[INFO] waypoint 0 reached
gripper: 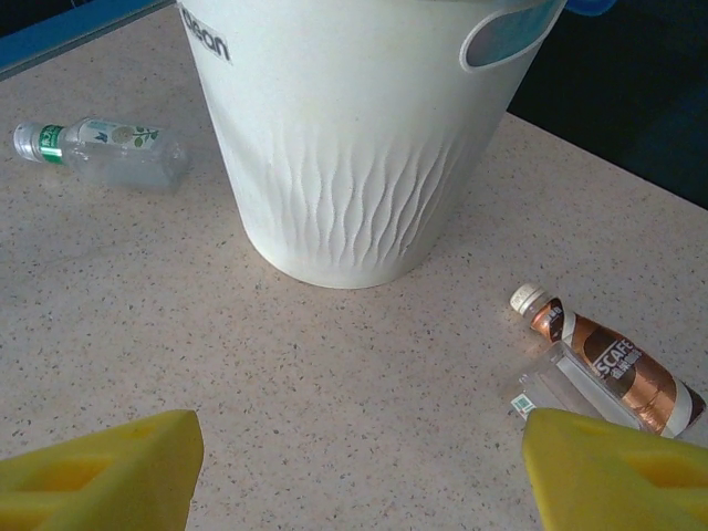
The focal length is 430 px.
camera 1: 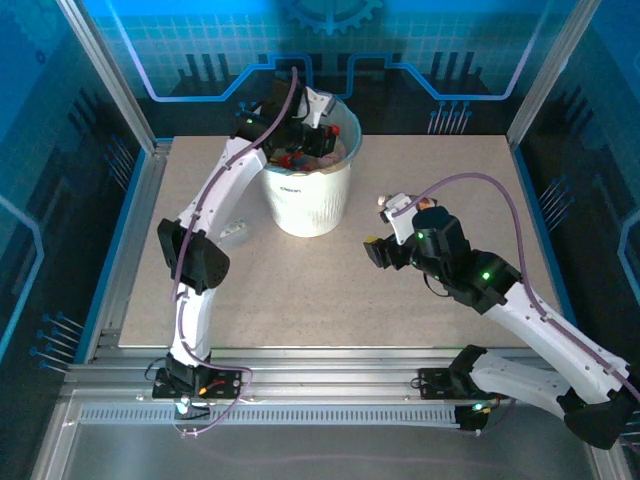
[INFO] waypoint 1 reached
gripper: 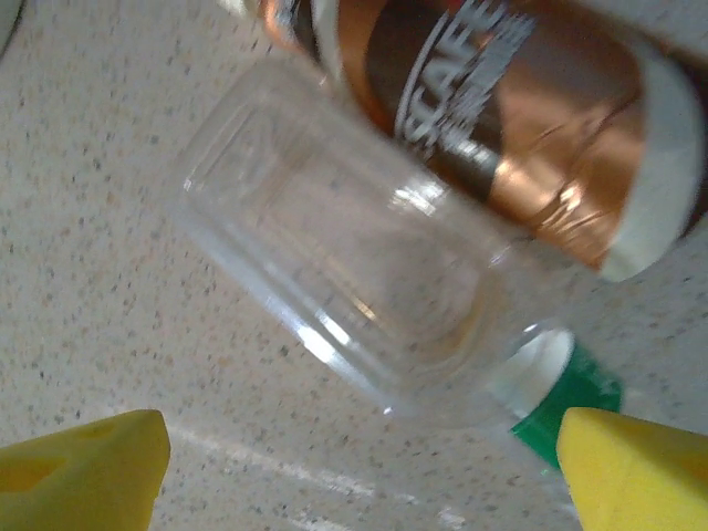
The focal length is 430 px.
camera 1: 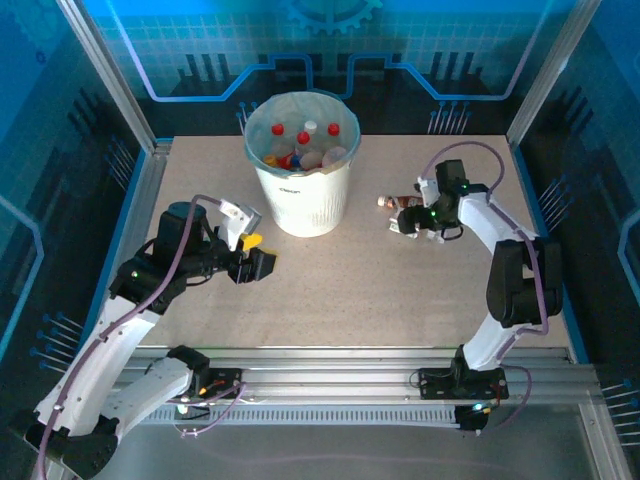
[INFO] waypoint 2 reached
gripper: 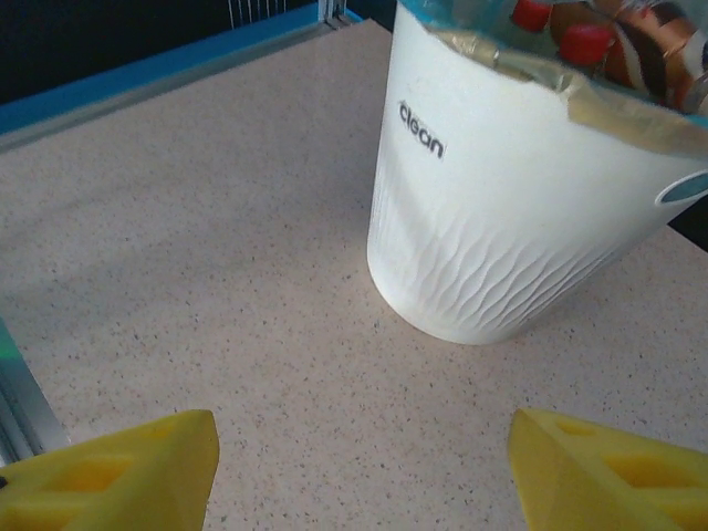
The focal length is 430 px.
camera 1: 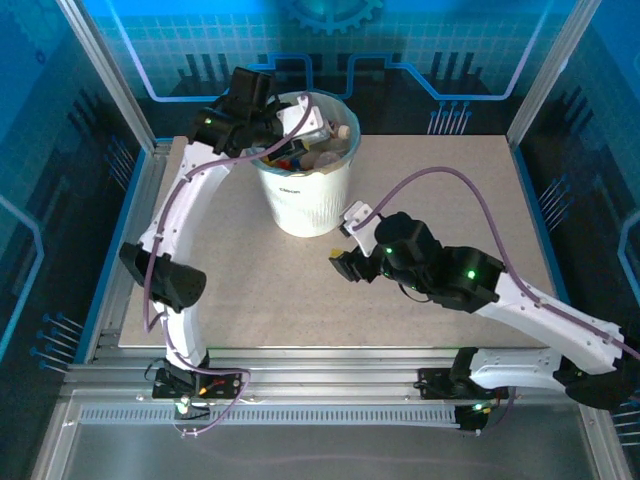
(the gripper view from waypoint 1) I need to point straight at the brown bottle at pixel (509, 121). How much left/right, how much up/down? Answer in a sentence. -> Aiming the tool tip at the brown bottle at pixel (509, 121) without moving forward requires 3.5 centimeters to the right and 5.8 centimeters up.
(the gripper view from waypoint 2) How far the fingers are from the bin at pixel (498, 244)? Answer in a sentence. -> The straight-line distance between the gripper tips and the bin at pixel (498, 244) is 22.6 centimeters.
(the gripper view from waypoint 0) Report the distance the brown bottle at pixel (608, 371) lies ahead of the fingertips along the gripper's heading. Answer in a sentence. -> The fingertips would come level with the brown bottle at pixel (608, 371) after a forward move of 20.6 centimeters.
